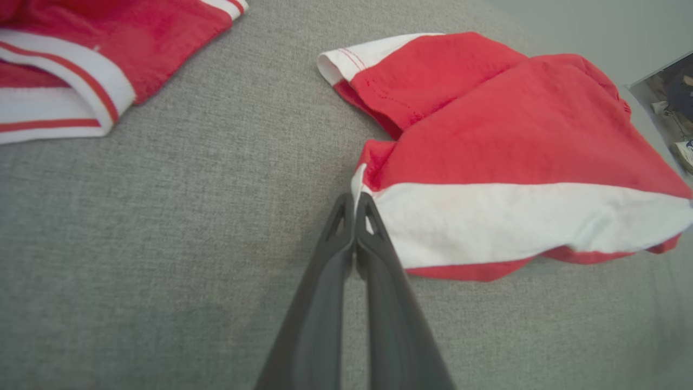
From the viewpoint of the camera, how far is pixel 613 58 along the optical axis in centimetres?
81.9

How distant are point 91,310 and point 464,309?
0.541 feet

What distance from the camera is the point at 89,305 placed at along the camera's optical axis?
0.087 meters

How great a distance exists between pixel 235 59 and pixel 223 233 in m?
0.090

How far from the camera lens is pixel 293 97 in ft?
0.462

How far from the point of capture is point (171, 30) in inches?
4.76

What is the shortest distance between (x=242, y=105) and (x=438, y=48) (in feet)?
0.417

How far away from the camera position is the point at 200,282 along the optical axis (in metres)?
0.102

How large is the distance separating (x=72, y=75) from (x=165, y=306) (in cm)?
9.3

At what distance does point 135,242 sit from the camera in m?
0.097

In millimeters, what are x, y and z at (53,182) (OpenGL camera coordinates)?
(-108, 1, -92)

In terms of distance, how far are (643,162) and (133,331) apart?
0.949 ft

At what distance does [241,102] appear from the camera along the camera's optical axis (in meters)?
0.129

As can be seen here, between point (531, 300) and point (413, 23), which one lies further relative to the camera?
point (413, 23)

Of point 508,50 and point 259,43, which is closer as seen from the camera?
point 259,43

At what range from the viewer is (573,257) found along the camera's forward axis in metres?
0.138

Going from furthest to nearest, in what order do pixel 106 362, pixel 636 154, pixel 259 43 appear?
pixel 636 154, pixel 259 43, pixel 106 362

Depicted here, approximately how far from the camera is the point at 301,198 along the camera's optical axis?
126 mm

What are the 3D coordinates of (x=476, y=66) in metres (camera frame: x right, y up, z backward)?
(0.090, 0.082, -0.180)

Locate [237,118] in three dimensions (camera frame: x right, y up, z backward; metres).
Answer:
(-0.052, 0.032, -0.126)

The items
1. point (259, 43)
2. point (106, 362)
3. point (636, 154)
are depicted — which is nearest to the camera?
point (106, 362)

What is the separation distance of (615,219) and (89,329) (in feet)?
0.797

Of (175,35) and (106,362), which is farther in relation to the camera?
(175,35)
